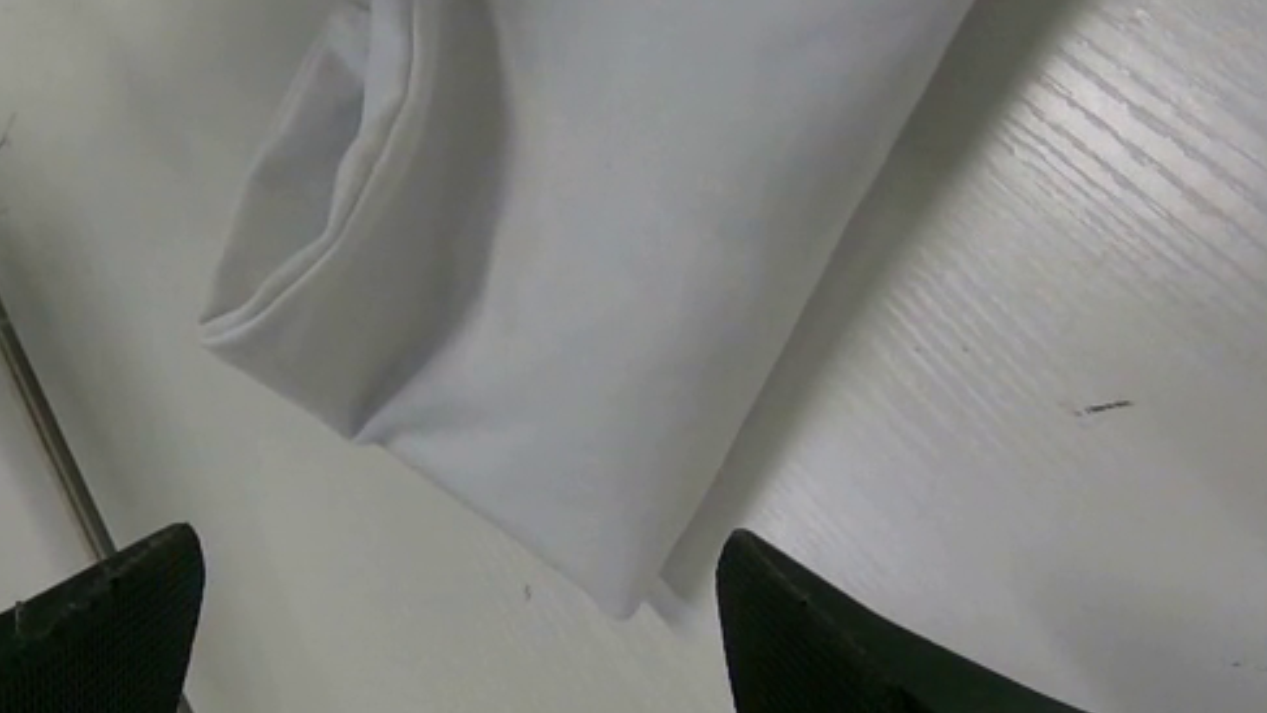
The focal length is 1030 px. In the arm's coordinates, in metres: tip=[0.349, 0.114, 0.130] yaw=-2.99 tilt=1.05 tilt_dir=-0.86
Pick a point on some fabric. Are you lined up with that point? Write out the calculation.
Fabric: at (568, 165)
Where the gripper would land if lowered straight down: (820, 484)
Offset right in the image: about -0.050 m
Offset up in the image: about 0.075 m
Image right, in the arm's axes = (cos(yaw), sin(yaw)) = (cos(-2.99), sin(-2.99)) = (-0.989, -0.151)
Image up, in the arm's axes = (-sin(yaw), cos(yaw)) = (0.151, -0.989)
Move = offset right * image right + offset up * image up = -0.050 * (-0.989, -0.151) + 0.075 * (0.151, -0.989) = (0.061, -0.067) m
Target = tip + move = (0.349, 0.114) + (0.061, -0.067) = (0.410, 0.047) m
Distance to move = sqrt(0.061^2 + (-0.067)^2) = 0.091 m
Lined up (within 0.02 m)? 0.091 >= 0.02, so no
